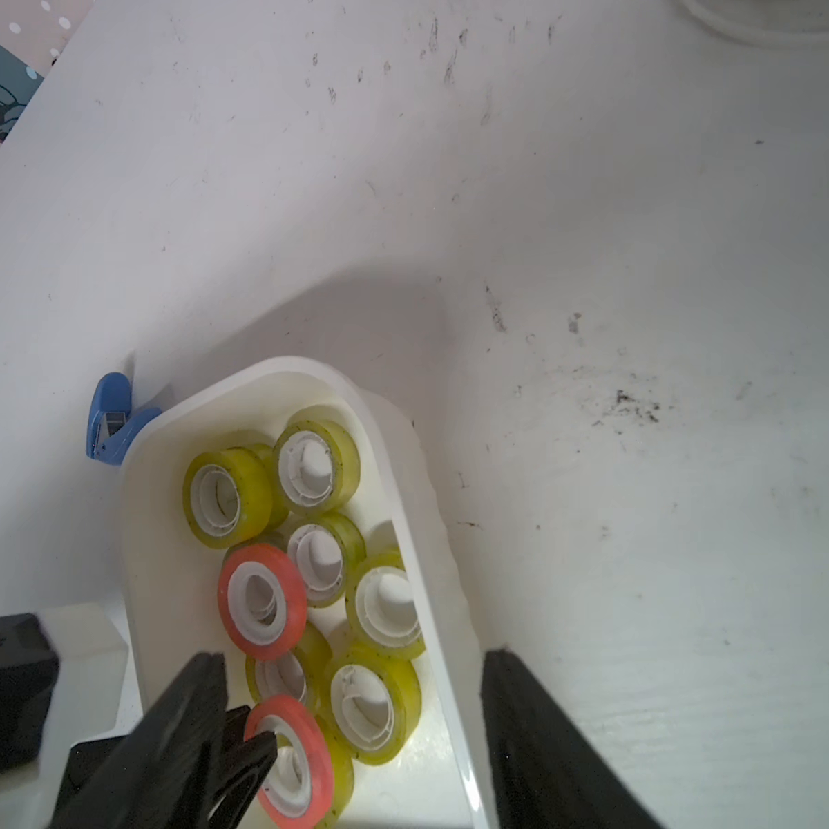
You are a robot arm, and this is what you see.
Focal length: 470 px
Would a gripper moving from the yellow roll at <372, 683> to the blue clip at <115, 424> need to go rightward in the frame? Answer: no
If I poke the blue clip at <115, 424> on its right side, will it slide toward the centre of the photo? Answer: no
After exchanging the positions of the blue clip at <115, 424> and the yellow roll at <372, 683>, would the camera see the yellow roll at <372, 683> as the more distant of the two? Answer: yes
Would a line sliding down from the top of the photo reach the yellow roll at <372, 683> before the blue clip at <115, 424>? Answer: no
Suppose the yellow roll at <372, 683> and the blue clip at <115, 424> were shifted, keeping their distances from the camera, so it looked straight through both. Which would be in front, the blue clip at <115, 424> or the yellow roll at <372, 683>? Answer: the yellow roll
